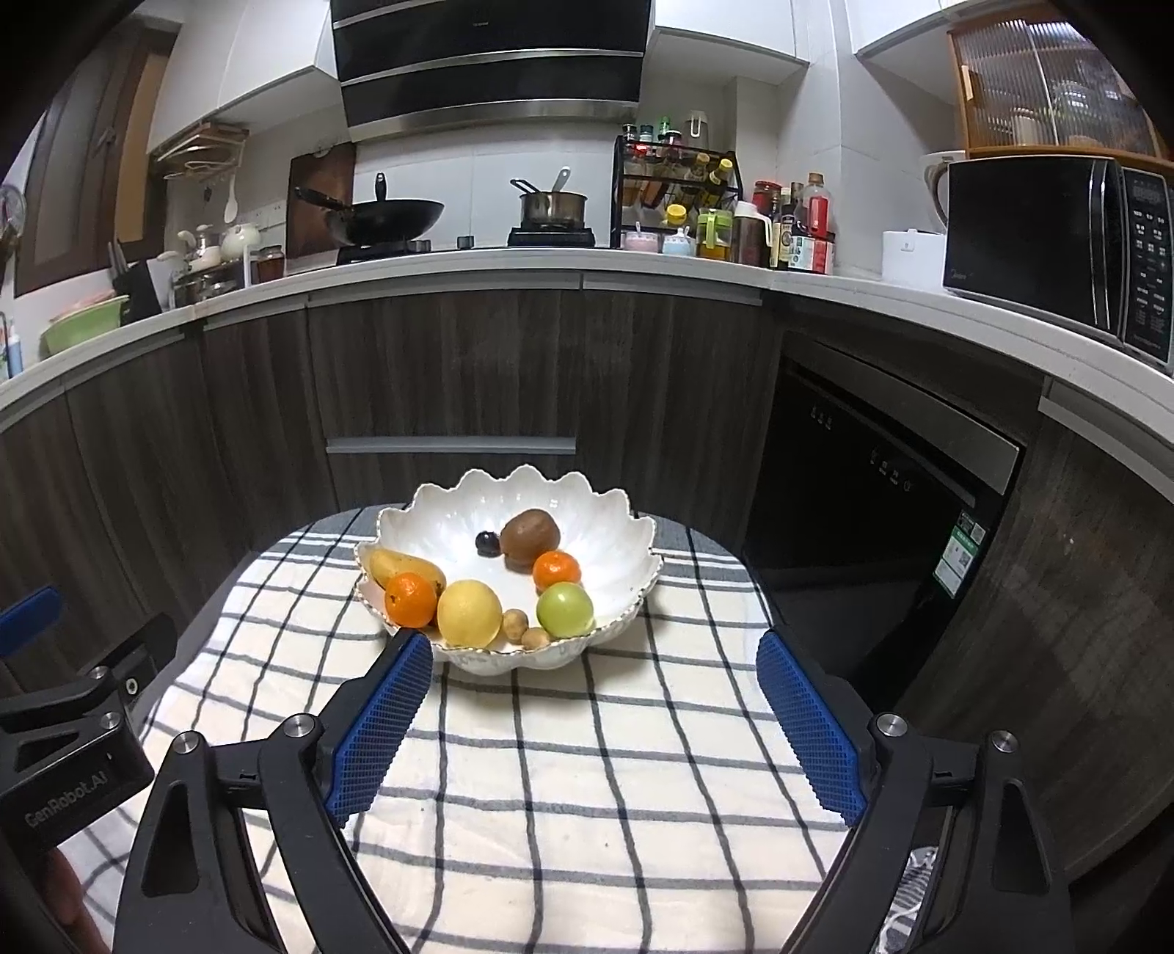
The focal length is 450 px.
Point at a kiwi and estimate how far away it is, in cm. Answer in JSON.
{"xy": [530, 539], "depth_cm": 45.1}
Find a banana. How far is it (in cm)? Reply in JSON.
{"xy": [404, 567], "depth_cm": 38.8}
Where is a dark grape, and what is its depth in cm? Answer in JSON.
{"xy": [488, 543], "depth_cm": 47.8}
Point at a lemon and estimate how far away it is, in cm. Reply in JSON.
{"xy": [469, 612], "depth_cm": 34.8}
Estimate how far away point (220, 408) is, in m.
0.848
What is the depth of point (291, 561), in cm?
46.0
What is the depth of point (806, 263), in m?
0.767
